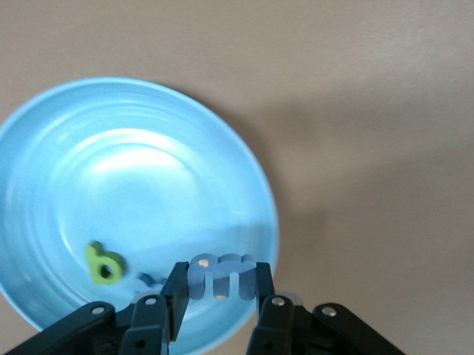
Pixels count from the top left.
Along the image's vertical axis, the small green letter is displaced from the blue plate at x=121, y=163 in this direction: down.
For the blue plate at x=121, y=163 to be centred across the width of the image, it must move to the right.
